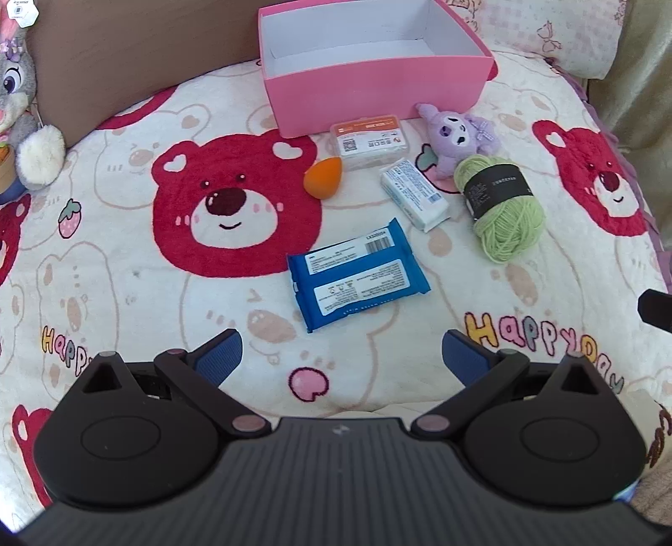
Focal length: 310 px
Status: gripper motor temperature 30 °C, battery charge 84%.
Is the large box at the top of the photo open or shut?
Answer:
The box is open.
Please work out how wide the blue packet @ (357, 273) is. (Unit: meters)
Answer:
0.072 m
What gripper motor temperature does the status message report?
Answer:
30 °C
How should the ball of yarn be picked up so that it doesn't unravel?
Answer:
Grip it gently around its paper band.
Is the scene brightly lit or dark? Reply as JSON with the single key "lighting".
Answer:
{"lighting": "brightly lit"}
How long is the blue packet @ (357, 273), measured along its longest visible side (meters)?
Answer:
0.125 m
